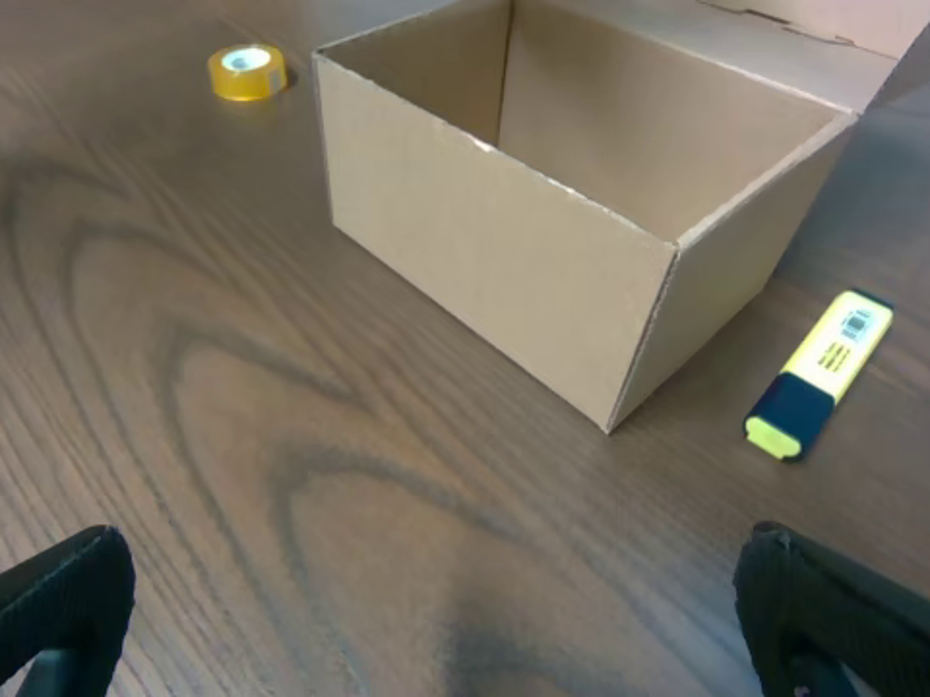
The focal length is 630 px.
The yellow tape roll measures 0.05m across.
